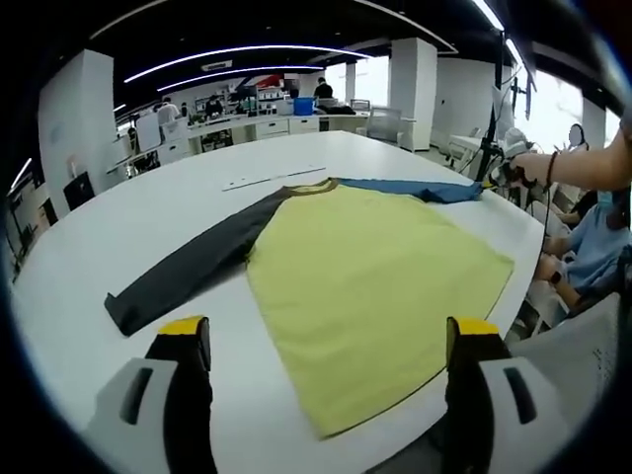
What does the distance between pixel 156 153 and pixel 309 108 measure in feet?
6.21

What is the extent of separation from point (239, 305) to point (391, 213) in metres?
0.29

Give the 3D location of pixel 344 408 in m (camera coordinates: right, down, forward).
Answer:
(0.016, 0.146, 0.128)

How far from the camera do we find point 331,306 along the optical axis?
8.49 inches

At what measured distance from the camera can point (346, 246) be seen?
0.970 ft

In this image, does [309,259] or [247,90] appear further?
[247,90]

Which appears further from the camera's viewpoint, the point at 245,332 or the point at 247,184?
the point at 247,184

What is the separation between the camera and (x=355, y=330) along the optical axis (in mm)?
192

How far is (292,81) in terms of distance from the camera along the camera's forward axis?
4.45m

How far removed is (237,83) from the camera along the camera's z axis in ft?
14.67

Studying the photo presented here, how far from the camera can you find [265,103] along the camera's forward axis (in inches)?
169.85

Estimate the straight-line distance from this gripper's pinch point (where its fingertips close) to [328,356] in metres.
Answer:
0.08

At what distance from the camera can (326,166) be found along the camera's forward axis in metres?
0.60

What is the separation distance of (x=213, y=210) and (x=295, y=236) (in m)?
0.21

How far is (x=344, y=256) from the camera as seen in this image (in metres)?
0.28

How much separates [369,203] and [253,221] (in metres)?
0.22

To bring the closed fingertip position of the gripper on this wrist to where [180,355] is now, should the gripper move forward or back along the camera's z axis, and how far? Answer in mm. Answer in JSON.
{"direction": "back", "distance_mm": 64}

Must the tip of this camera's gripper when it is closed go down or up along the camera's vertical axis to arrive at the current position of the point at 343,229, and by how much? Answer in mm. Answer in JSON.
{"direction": "up", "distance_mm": 56}

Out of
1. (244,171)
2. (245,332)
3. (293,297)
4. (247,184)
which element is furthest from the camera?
(244,171)

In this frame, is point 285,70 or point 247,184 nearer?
point 247,184

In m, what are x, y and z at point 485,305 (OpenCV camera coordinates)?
(0.207, 0.094, 0.199)

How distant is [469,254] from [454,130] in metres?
4.84

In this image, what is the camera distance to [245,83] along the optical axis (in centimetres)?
458.0

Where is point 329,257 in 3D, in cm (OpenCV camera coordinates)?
(0.5, 3.2, 27.7)

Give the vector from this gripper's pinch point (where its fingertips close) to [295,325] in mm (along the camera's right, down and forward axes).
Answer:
(-28, 43, 73)

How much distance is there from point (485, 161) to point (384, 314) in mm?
921

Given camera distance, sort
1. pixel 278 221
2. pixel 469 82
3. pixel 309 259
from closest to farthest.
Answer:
pixel 309 259 < pixel 278 221 < pixel 469 82
